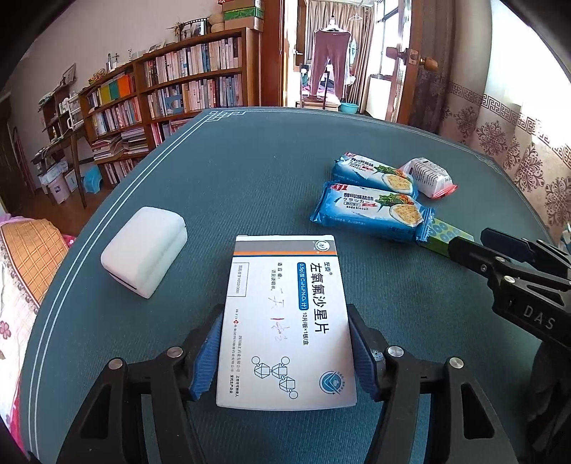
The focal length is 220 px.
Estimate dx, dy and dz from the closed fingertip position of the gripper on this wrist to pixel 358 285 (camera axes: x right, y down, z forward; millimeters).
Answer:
(48, -12, 11)

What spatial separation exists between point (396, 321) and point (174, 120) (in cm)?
163.5

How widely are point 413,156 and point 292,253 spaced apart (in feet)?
0.956

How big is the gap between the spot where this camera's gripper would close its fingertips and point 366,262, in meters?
0.068

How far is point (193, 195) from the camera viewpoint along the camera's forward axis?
201 mm

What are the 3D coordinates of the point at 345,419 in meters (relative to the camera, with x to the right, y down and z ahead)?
(0.030, 0.088, 0.088)

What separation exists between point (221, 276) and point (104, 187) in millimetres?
2443

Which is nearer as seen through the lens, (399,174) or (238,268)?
(238,268)

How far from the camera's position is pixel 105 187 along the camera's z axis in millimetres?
1618

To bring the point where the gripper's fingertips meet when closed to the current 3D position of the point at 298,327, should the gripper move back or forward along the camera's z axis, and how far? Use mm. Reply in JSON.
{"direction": "back", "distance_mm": 29}

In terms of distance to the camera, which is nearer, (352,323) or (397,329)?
(352,323)

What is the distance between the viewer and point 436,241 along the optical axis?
0.500 feet

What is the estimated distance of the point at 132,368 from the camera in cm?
6.3

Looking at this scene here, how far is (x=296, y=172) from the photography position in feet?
0.745

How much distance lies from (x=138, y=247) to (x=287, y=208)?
124 millimetres

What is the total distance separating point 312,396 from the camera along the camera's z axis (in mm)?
81

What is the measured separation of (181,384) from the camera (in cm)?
6.1

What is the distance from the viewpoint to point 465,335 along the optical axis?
11.2 cm

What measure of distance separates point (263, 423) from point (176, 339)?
0.070 meters

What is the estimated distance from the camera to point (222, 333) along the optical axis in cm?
9.9

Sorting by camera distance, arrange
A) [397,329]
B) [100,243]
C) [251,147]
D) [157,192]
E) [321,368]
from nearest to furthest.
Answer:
[321,368] → [397,329] → [100,243] → [157,192] → [251,147]

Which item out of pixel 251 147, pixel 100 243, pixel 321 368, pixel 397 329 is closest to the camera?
pixel 321 368

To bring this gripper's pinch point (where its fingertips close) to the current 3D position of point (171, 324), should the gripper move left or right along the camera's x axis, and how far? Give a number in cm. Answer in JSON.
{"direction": "left", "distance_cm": 7.2}

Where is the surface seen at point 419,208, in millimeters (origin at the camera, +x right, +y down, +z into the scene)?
(108, -35, 156)

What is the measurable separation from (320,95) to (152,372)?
3302 millimetres

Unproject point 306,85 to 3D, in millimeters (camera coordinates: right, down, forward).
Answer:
(255, -2248, 2362)

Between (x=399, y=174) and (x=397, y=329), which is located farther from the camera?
(x=399, y=174)
